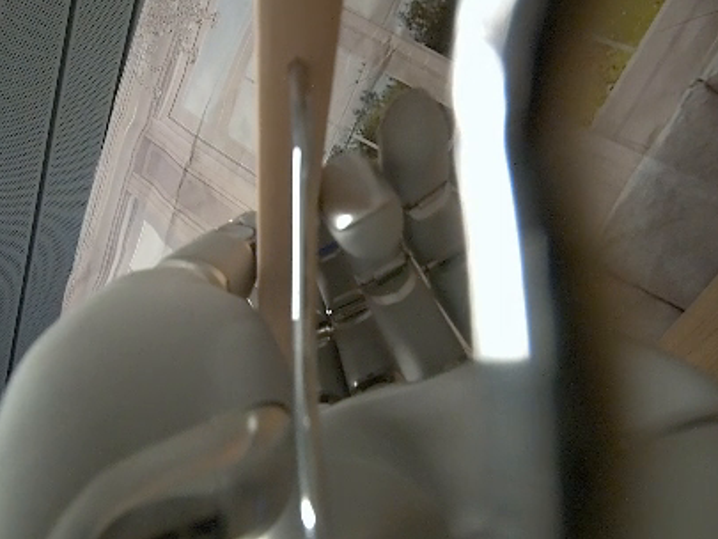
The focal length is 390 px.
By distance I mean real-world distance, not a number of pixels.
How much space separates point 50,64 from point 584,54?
1451 millimetres

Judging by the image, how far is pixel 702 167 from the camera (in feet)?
1.417

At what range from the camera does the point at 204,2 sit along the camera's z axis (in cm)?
59.5

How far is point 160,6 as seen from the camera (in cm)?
64.1

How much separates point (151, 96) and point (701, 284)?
783mm

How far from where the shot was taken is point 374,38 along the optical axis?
478 mm

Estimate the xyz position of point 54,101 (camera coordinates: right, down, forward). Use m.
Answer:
(-1.002, -0.504, 1.237)

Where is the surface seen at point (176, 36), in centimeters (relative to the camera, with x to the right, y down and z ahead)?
(-29.4, -34.2, 62.3)

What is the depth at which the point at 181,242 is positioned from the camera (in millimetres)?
596

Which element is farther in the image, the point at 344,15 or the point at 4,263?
the point at 4,263

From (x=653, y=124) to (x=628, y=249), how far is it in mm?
118

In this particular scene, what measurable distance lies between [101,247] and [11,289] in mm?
1091

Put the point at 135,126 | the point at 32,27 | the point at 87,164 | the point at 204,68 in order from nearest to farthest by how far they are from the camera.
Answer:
the point at 204,68 → the point at 135,126 → the point at 32,27 → the point at 87,164

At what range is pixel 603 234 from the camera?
0.461 meters

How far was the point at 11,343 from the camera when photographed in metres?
1.487

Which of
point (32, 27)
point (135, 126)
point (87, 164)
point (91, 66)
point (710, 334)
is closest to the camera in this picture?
point (710, 334)

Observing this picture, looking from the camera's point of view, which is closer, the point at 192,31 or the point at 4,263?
the point at 192,31

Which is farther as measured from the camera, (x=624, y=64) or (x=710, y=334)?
(x=624, y=64)

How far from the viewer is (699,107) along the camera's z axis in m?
0.429

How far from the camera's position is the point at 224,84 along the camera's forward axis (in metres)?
0.559

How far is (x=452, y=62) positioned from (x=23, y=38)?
1308mm

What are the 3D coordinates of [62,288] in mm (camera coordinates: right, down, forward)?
(-1254, 73, 1570)

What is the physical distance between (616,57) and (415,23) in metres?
0.213
